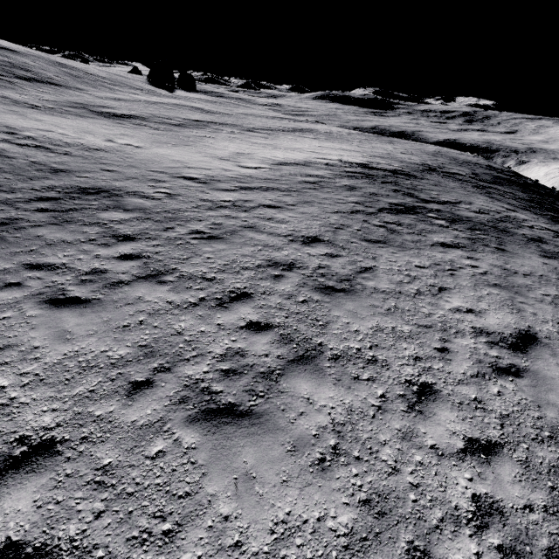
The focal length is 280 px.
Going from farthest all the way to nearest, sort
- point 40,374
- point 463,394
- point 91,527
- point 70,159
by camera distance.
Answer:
point 70,159 > point 463,394 > point 40,374 > point 91,527

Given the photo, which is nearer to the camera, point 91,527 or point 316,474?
point 91,527

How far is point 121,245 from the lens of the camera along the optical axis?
7734 mm

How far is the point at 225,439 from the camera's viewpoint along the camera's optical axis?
12.7 feet

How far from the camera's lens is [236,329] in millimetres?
5605

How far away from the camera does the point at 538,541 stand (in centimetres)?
334

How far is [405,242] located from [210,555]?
10515mm

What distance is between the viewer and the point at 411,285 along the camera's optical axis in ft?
26.3

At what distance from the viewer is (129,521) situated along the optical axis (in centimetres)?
304

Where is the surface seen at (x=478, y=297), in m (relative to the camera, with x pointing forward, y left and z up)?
(8.01, -5.69, -0.51)

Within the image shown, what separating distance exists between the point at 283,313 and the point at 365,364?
6.56 feet

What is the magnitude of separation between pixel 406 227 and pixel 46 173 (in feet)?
49.8

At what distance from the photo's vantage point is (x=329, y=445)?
396cm

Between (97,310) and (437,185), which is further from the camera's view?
(437,185)

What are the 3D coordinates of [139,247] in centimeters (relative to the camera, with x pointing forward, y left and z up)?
(777, 390, 89)

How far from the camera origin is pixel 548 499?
3746 millimetres

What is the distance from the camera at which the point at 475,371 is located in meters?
5.53

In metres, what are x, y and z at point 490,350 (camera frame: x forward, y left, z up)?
(6.12, -4.62, -1.56)

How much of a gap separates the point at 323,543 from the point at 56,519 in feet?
9.49

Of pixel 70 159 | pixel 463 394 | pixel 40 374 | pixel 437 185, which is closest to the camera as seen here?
pixel 40 374

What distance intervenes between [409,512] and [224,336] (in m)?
3.75

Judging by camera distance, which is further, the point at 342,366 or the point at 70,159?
the point at 70,159

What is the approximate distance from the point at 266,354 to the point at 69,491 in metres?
3.12
